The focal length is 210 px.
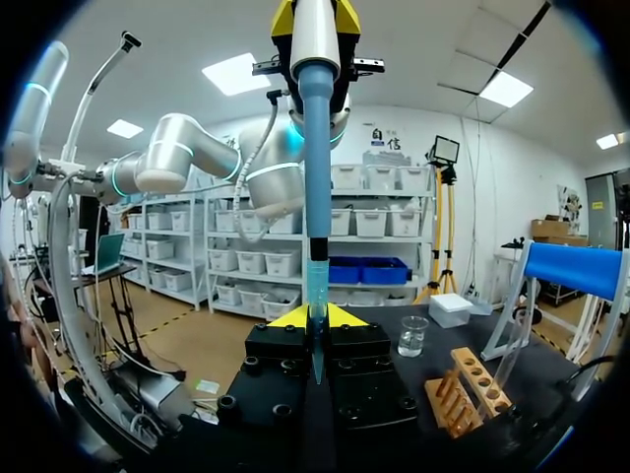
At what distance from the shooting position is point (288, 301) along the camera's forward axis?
6.650 ft

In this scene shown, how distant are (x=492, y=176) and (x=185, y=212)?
13.336 ft

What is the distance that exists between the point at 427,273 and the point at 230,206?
2.57 m

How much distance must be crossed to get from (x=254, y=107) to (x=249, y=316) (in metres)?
2.67

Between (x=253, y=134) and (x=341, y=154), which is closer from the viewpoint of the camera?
(x=253, y=134)

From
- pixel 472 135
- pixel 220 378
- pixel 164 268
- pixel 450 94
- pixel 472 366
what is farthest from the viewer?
pixel 164 268

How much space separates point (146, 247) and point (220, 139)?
2.03 m

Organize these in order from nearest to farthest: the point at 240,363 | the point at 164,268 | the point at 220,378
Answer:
1. the point at 220,378
2. the point at 240,363
3. the point at 164,268

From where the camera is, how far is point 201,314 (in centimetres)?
200.1

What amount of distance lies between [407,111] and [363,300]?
2386 mm

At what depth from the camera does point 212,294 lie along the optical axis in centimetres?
215.8

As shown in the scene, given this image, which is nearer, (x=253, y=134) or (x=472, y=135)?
(x=253, y=134)

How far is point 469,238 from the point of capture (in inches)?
83.12

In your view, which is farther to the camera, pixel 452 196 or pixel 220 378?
pixel 452 196

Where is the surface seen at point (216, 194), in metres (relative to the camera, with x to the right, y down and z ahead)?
(-1.140, -0.394, 2.075)

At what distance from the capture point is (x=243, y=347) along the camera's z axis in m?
1.51

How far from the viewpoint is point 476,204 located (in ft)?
6.91

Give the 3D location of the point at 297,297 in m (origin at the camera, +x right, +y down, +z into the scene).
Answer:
(-0.215, 0.664, 1.993)

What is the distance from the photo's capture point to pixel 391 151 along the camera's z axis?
2278mm

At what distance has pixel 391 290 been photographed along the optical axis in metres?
2.18

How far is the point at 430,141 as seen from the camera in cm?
219.5

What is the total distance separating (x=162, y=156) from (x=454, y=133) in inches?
119.10

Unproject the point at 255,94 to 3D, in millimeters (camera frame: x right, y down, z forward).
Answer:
(-789, -1680, 2081)
